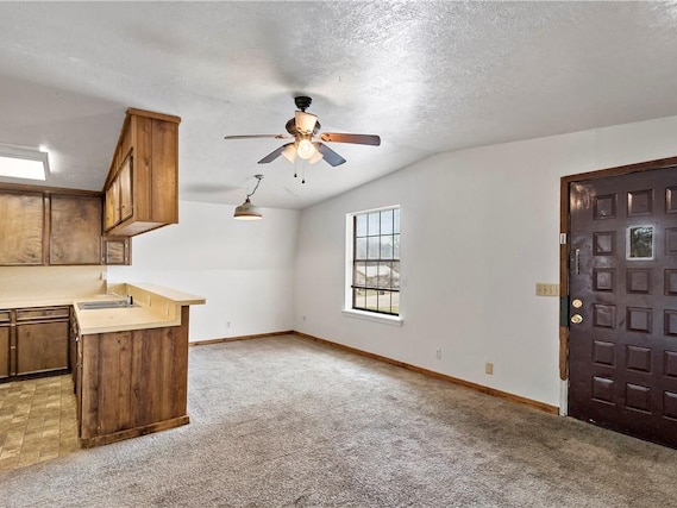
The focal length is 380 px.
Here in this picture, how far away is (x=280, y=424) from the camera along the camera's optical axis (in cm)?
327

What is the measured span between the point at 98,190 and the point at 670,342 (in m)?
6.36

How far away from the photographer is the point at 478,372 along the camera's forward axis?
4.22 metres

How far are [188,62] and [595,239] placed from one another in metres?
3.52

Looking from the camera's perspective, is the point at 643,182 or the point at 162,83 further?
the point at 643,182

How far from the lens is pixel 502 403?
3.83m

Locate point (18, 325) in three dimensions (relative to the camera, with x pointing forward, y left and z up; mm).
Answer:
(4312, 3769, -840)

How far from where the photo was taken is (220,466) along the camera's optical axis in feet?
8.39

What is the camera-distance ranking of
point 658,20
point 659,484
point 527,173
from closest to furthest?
point 658,20 < point 659,484 < point 527,173

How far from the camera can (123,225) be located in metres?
3.59

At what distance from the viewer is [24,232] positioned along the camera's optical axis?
15.2ft

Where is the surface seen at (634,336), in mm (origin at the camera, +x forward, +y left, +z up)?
(3230, -2426, -674)

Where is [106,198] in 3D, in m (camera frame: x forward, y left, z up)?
(4.91, 3.08, 0.74)

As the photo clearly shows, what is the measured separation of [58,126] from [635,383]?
5.18 metres

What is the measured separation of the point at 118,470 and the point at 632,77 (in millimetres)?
4217

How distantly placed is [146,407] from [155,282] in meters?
3.15

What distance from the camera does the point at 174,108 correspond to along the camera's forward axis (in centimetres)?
292

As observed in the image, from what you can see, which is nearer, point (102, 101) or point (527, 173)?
point (102, 101)

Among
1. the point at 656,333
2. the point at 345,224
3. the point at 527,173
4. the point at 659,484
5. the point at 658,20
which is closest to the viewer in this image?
the point at 658,20

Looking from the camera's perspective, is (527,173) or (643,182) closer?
(643,182)

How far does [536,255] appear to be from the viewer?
3808 millimetres

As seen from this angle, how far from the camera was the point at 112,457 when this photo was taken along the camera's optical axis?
265 centimetres

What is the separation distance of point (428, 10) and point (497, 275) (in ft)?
9.53
